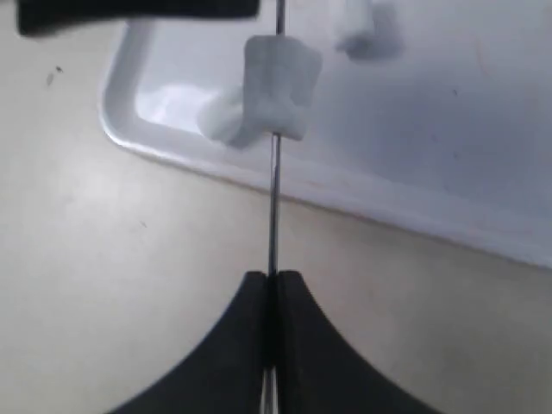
further back: the spot at pixel (519,269) or the spot at pixel (42,226):
The spot at pixel (42,226).
the spot at pixel (203,130) z distance from camera:
21.0 centimetres.
the spot at pixel (171,79) to the spot at pixel (263,239) straight line:
10.5 centimetres.
depth reading for the spot at pixel (263,239):
20.2 centimetres.
